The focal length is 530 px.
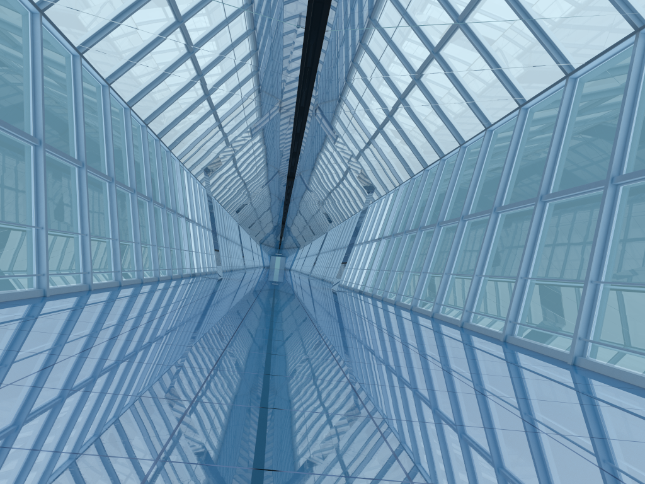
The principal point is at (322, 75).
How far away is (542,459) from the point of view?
259cm

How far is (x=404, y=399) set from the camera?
355 cm

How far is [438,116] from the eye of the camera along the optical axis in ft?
38.2

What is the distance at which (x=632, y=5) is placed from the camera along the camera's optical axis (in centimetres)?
690

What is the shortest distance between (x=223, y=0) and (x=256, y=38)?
0.97 meters

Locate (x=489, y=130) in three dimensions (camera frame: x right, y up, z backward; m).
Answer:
(4.21, -1.38, -13.42)

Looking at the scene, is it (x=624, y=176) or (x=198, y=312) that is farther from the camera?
(x=198, y=312)

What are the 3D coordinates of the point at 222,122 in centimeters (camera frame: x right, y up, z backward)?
(-248, -115, -1315)

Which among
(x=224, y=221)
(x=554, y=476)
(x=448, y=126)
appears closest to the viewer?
(x=554, y=476)

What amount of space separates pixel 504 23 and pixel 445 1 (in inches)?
49.9

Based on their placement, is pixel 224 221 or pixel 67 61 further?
pixel 224 221

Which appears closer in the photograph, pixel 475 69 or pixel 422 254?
pixel 475 69

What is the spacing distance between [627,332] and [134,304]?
34332 millimetres

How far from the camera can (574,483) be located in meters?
2.30

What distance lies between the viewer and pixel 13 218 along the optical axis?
91.2 ft

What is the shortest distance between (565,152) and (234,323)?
1338 inches

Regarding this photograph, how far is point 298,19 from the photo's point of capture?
6.48 meters

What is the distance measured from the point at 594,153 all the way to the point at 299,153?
2961 cm

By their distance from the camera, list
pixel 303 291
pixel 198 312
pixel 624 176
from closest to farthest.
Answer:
pixel 624 176, pixel 198 312, pixel 303 291

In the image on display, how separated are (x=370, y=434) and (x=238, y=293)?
11.4 m

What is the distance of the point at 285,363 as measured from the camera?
4.43m

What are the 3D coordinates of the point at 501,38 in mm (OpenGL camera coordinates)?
(2529, 530, -7526)

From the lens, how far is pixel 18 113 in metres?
32.5
